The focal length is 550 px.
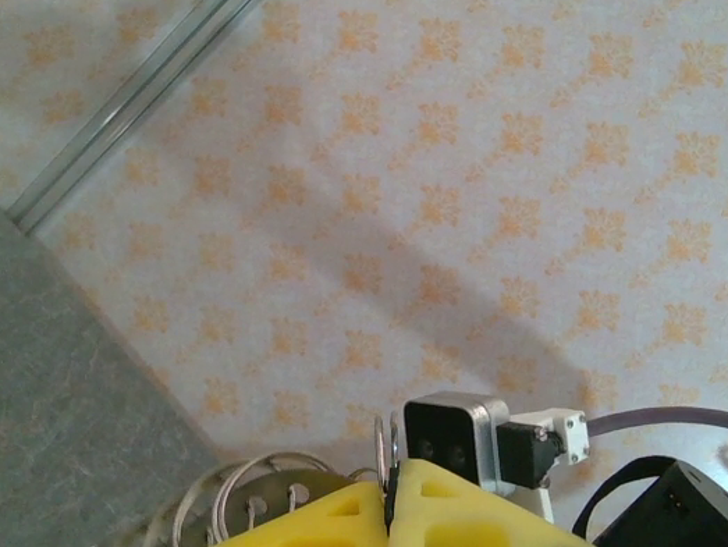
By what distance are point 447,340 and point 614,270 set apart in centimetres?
20.8

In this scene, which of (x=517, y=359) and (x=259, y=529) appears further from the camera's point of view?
(x=517, y=359)

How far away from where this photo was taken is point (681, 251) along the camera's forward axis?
0.601m

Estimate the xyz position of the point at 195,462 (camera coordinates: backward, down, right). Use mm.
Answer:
(-634, 220, -195)

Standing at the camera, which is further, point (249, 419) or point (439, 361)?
point (249, 419)

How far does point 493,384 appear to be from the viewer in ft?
2.141

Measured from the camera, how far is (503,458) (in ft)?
0.692

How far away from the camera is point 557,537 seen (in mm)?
65

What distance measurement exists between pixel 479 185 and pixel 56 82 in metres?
0.470

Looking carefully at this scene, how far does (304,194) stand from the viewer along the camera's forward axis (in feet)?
2.199

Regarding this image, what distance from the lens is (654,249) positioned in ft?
1.989

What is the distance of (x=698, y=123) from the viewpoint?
1.918 ft

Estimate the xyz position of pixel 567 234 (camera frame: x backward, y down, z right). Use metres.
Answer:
(-0.622, -0.045, 0.234)

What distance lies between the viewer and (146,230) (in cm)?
71.0

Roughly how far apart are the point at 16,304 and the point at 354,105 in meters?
0.431

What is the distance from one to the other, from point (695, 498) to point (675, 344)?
45.3cm

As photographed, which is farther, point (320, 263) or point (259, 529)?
point (320, 263)

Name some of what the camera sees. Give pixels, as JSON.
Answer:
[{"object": "thin metal ring", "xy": [386, 450]}]
